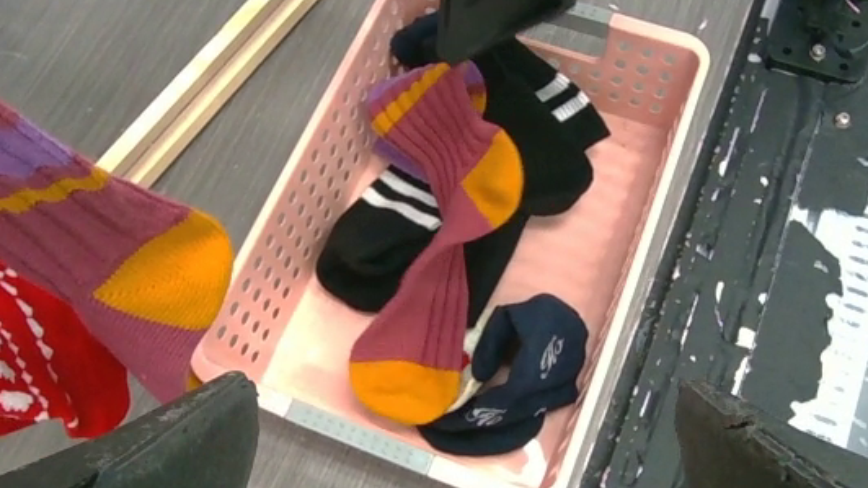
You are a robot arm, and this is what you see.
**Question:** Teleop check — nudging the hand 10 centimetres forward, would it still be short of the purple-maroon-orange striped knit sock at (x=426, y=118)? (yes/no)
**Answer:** yes

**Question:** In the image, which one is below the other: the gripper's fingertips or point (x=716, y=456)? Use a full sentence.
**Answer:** Point (x=716, y=456) appears below the gripper's fingertips in the image.

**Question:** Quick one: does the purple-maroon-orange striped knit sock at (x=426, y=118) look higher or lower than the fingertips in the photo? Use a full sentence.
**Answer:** In the photo, the purple-maroon-orange striped knit sock at (x=426, y=118) appears higher than the fingertips.

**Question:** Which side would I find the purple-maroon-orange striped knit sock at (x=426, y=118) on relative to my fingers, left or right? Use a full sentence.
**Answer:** To center on the purple-maroon-orange striped knit sock at (x=426, y=118), the arm must translate left.

